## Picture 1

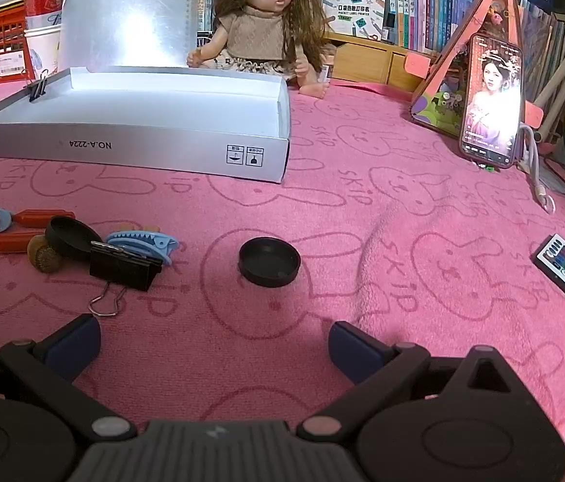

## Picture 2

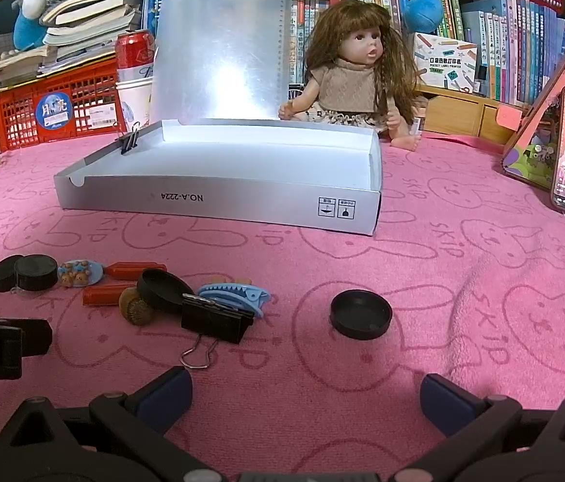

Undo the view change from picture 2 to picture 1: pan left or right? left
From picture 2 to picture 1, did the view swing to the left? no
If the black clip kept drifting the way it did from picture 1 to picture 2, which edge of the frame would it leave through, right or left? right
